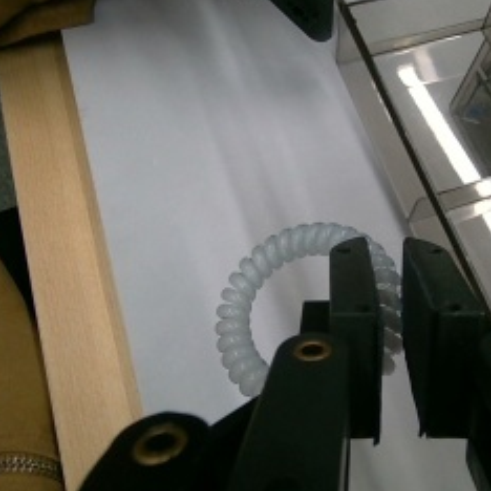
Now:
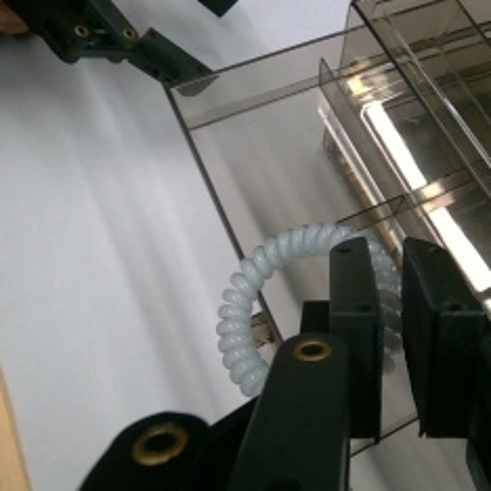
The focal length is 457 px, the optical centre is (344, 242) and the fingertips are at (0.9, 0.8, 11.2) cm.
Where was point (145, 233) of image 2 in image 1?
[264, 179]
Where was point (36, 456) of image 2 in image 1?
[150, 391]
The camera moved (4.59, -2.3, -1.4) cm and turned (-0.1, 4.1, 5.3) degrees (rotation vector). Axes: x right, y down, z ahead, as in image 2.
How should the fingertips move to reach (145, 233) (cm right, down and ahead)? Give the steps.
Same point in image 1: (264, 179)
Lens distortion: small
Corrected for the turn = (264, 179) rotated by (0.1, -4.1, -5.3) degrees = (224, 186)
Shift in x = 224 − 145 = 79 px
Pixels from centre = 224 − 344 = -120 px
Depth = (focal length × move right − pixels from centre × move ahead) ÷ shift = (457 × 4.59 − (-120) × (-1.4)) ÷ 79 = (2097.63 − 168) ÷ 79 = 1929.63 ÷ 79 = 24.4 cm
Right of the camera = (x − centre x) × depth ÷ focal length = (145 − 344) × 24.4 ÷ 457 = -10.6 cm
Down from the camera = (y − centre y) × depth ÷ focal length = (233 − 242) × 24.4 ÷ 457 = -0.5 cm
From the fingertips = (right, down, depth) − fingertips = (-10.6, -0.5, 24.4) − (0.9, 0.8, 11.2) = (-11.5, -1.3, 13.2) cm
Between the fingers? no
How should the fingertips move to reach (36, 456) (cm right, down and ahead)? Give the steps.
Same point in image 1: (150, 391)
Lens distortion: small
Corrected for the turn = (150, 391) rotated by (0.1, -4.1, -5.3) degrees = (126, 414)
Shift in x = 126 − 36 = 90 px
Pixels from centre = 126 − 344 = -218 px
Depth = (focal length × move right − pixels from centre × move ahead) ÷ shift = (457 × 4.59 − (-218) × (-1.4)) ÷ 90 = (2097.63 − 305.2) ÷ 90 = 1792.43 ÷ 90 = 19.9 cm
Right of the camera ≈ -13.5 cm
Down from the camera ≈ 9.5 cm
From the fingertips = (right, down, depth) − fingertips = (-13.5, 9.5, 19.9) − (0.9, 0.8, 11.2) = (-14.4, 8.7, 8.7) cm
Between the fingers? no
